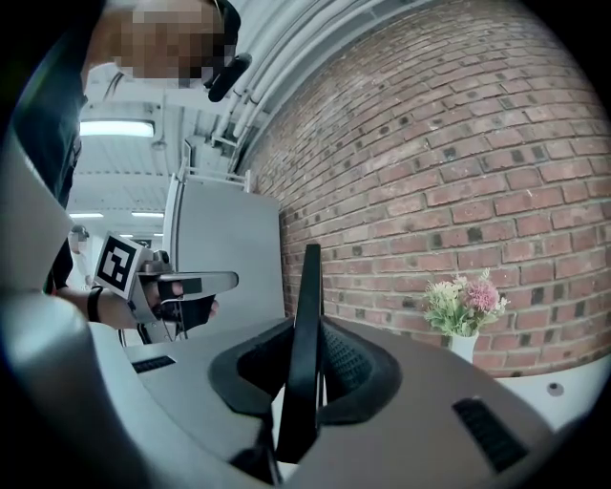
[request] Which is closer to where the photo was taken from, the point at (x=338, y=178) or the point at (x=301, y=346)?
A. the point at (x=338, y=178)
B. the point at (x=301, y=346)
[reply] B.
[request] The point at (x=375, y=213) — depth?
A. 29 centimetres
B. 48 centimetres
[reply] B.
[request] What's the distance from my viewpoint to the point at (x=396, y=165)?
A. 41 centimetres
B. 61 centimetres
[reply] A.
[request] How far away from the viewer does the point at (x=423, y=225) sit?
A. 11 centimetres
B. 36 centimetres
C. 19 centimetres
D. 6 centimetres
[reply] B.
